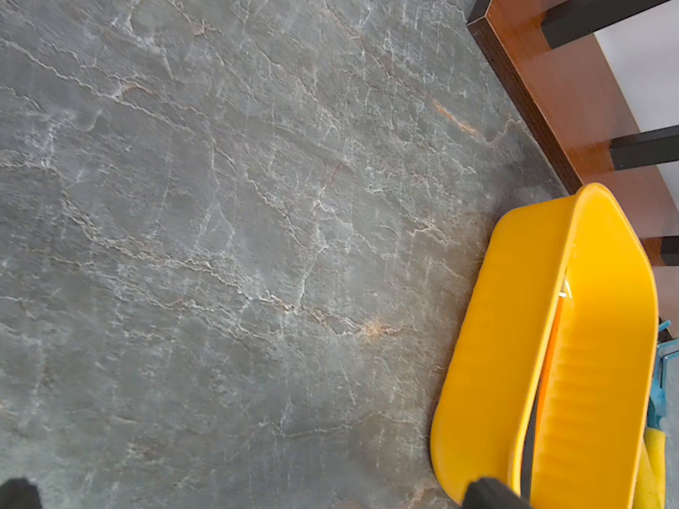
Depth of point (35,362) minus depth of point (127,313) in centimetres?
-2.7
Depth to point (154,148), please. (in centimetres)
19.7
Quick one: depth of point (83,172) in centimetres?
17.4
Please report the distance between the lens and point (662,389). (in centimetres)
60.8
